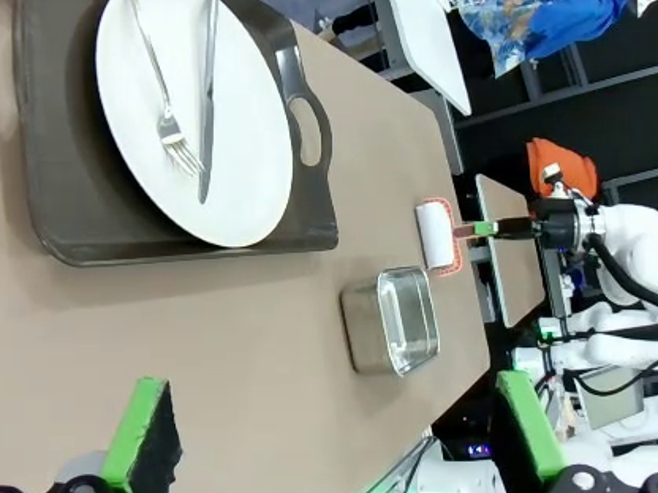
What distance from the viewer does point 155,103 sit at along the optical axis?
437 mm

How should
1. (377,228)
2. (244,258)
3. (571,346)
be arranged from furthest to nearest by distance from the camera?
(571,346)
(377,228)
(244,258)

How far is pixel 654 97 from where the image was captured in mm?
3900

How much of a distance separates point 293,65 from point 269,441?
41.8 cm

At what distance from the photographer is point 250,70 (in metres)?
0.56

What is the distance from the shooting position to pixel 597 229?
91.7cm

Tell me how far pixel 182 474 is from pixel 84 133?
258 millimetres

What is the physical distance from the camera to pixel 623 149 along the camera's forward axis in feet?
13.29

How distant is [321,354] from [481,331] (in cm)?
68.7

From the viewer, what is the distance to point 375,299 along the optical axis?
2.092ft

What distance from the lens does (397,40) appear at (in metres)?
1.27

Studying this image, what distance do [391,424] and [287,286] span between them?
0.27m

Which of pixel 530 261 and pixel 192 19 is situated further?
pixel 530 261

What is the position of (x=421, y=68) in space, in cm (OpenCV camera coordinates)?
(22.2, -42.5, 131.8)

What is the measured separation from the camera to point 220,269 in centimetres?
49.1

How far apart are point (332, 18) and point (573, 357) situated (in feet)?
7.74

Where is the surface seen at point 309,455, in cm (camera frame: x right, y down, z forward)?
(-1.9, 20.7, 54.3)

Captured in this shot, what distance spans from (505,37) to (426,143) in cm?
116.8

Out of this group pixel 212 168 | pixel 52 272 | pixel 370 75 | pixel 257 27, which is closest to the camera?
pixel 52 272

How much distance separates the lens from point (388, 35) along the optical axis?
1292mm

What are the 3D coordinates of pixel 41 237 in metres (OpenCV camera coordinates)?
(-0.170, -0.004, 0.311)

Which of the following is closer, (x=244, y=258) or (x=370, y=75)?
(x=244, y=258)

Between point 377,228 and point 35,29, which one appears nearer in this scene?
point 35,29
